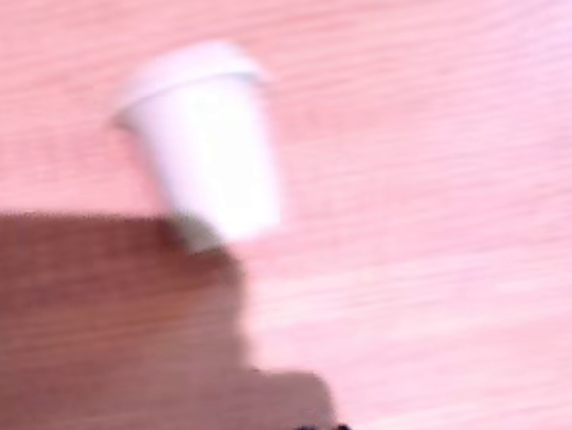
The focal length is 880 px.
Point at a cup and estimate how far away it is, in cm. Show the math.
Location: (191, 107)
Endpoints: (175, 53), (237, 239)
Span in the image = √((237 − 175)² + (239 − 53)²) = 196 px
Physical span ≈ 4.5 cm
Distance = focal length × physical span / span in the image = 880 × 4.5 / 196 = 20.2 cm
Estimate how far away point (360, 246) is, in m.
0.24
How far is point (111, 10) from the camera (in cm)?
23.3
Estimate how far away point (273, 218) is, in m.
0.21
